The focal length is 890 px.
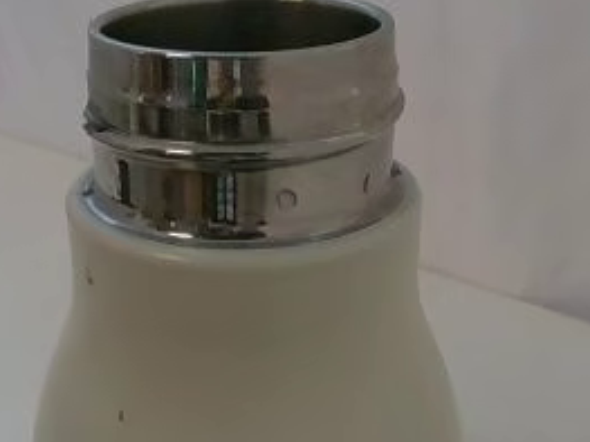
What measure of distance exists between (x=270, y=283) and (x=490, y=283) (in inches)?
15.68

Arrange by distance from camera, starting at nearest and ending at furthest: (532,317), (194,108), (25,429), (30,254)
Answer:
(194,108) < (25,429) < (532,317) < (30,254)

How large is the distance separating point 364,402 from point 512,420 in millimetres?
299

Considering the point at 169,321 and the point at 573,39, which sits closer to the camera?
the point at 169,321

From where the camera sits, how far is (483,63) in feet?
1.430

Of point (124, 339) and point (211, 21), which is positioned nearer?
point (124, 339)

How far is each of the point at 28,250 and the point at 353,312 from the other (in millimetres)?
450

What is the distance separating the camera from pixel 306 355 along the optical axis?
0.110 m

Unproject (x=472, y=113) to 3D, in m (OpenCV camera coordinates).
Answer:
(0.086, -0.052, 0.450)

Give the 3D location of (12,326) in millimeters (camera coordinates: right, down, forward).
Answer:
(-150, 56, 454)

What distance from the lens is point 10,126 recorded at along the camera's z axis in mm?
661

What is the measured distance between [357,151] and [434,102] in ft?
1.180

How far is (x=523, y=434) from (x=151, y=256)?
0.316m

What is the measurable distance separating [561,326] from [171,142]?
0.392 meters

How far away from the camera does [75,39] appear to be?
1.905 ft

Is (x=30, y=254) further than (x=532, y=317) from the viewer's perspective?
Yes

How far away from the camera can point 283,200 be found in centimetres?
10.5

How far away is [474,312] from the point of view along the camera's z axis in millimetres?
472

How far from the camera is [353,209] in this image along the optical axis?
110mm

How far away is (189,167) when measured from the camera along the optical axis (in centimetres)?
10.3

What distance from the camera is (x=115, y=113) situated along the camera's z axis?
0.352 feet

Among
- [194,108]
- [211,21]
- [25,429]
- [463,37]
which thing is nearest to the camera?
[194,108]

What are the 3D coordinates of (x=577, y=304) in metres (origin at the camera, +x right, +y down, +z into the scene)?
(0.143, 0.043, 0.462)
